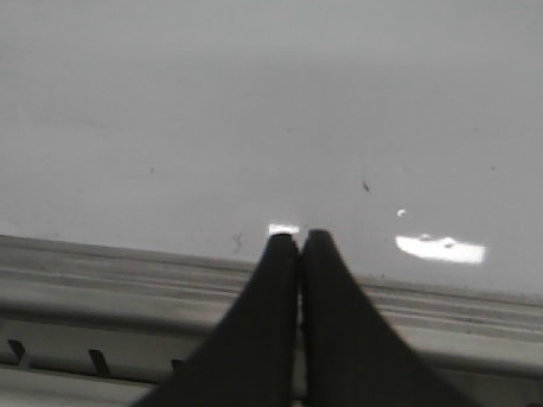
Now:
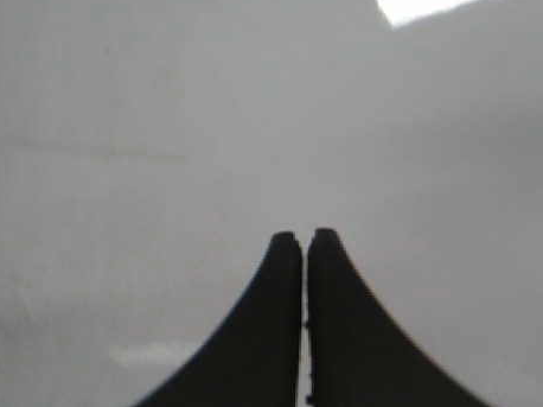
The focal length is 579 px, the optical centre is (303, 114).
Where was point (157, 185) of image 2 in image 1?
out of view
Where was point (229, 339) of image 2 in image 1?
on the gripper
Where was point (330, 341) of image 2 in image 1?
on the gripper
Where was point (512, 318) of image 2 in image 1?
[297, 89]
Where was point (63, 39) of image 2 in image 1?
out of view
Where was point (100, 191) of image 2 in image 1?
out of view
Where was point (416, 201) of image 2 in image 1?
out of view
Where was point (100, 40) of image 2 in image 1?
out of view
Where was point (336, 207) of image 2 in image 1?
out of view
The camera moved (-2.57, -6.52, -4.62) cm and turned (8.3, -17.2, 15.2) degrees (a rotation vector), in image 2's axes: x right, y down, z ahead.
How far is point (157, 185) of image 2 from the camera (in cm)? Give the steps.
In image 1: out of view, so can't triangulate
Estimated depth ≈ 29.4 cm
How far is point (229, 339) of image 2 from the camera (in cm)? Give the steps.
In image 1: it moves with the camera, so can't triangulate
Estimated depth ≈ 7.6 cm
